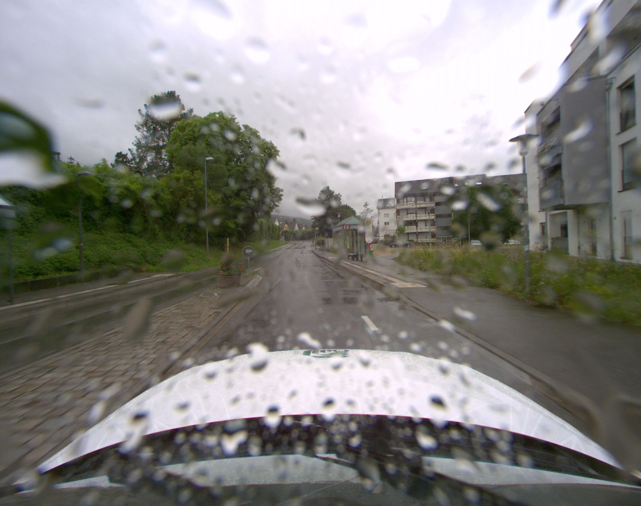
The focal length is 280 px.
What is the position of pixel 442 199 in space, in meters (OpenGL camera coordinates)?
(27.00, 11.71, -62.04)

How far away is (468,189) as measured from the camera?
54655mm

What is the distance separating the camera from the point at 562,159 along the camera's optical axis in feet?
53.7

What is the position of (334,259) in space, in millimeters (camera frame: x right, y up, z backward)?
(1082, -503, -21239)

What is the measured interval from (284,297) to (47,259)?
32.8 feet

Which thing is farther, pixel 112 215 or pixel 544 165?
pixel 544 165

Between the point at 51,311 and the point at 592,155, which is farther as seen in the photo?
the point at 592,155

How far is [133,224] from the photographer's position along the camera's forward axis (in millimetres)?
18068

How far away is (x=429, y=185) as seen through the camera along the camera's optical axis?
6531cm

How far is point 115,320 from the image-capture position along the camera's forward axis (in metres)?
6.02

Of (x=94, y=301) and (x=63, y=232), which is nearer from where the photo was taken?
(x=94, y=301)

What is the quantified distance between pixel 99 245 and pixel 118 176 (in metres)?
5.03

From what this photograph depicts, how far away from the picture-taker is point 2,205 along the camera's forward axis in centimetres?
736

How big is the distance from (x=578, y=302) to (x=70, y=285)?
53.5 feet

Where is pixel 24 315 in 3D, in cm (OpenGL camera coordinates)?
(-722, -151, -702)

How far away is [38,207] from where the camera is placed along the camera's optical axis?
12.1 meters

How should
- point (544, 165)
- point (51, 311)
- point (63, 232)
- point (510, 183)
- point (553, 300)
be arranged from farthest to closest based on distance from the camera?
1. point (510, 183)
2. point (544, 165)
3. point (63, 232)
4. point (51, 311)
5. point (553, 300)

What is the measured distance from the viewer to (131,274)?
14.8 meters

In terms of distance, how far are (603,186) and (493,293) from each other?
44.9ft

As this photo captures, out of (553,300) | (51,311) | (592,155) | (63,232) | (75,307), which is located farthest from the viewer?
(592,155)

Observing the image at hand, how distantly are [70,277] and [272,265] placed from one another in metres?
10.4

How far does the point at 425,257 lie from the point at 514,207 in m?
47.9

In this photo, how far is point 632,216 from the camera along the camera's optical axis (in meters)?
13.5
